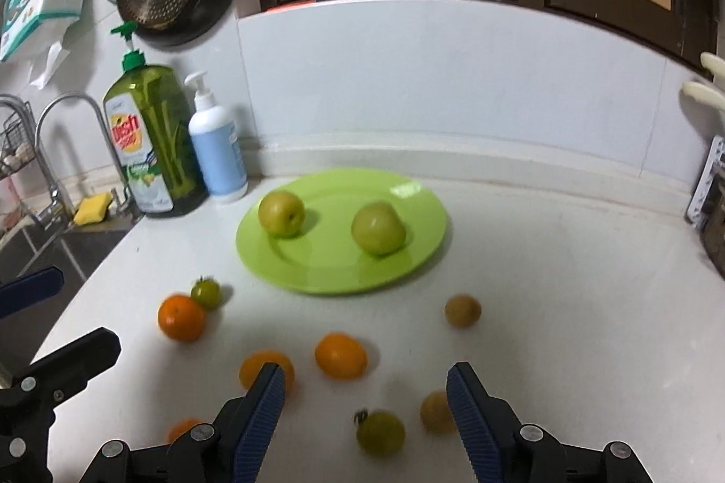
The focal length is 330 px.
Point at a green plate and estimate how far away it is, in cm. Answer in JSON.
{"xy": [340, 275], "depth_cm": 28.6}
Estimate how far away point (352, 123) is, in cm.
41.2
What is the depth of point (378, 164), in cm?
43.2
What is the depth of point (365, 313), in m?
0.269
